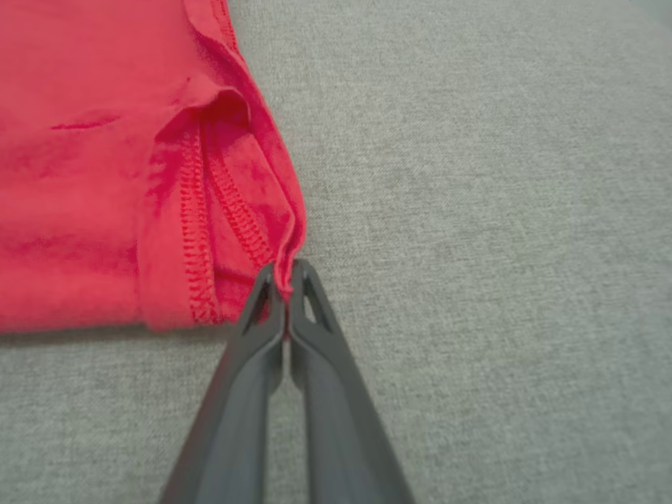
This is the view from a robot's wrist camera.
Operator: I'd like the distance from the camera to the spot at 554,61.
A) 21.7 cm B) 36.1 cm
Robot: A)
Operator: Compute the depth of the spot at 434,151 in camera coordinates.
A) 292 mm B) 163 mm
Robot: B)
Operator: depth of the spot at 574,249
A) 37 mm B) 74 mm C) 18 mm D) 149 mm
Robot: D)
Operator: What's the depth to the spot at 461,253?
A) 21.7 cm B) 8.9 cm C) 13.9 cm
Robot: C)
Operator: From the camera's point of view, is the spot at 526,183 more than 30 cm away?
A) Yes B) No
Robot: B)
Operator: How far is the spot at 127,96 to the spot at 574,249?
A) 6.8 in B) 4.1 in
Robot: A)
